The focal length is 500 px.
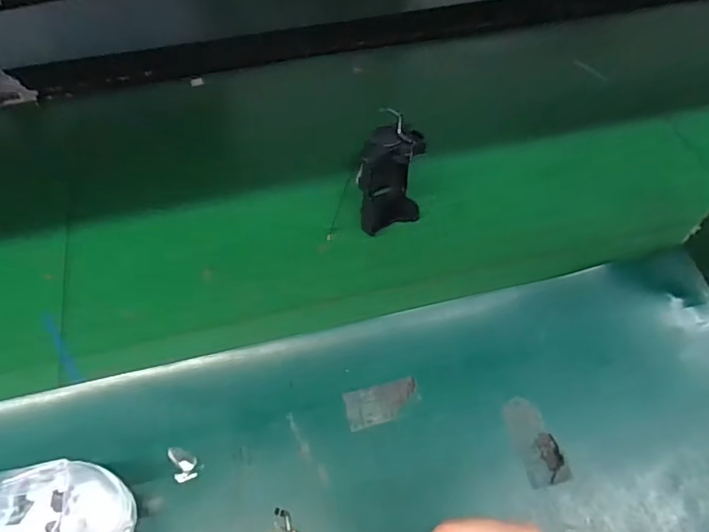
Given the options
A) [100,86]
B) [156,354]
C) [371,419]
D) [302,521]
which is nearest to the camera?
[302,521]

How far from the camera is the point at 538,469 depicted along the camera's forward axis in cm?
27.3

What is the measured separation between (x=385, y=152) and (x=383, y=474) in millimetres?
193

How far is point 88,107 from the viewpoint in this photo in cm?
48.3

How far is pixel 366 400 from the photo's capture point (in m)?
0.293

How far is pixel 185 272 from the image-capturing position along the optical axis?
35.3 cm

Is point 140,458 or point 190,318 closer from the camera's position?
point 140,458

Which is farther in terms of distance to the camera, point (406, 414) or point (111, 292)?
point (111, 292)

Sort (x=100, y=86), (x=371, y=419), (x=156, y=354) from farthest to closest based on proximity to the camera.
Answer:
1. (x=100, y=86)
2. (x=156, y=354)
3. (x=371, y=419)

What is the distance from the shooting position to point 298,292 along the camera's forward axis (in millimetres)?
342

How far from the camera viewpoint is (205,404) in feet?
0.955

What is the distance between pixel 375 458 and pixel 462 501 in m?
0.050

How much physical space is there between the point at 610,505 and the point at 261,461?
186 mm

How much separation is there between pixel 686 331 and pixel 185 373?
31.0 cm

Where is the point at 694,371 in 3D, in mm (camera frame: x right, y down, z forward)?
(206, 64, 304)

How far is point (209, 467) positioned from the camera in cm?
27.3

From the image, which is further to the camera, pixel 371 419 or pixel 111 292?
pixel 111 292

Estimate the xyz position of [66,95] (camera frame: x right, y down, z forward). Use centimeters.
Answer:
(-26.9, -15.9, 47.1)

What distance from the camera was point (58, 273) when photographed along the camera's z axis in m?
0.352

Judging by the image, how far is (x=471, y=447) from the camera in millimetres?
279

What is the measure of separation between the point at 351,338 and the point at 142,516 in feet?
0.483

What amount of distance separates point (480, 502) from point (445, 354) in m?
0.083

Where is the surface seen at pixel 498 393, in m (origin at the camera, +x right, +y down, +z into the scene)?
(0.085, 0.075, 0.296)
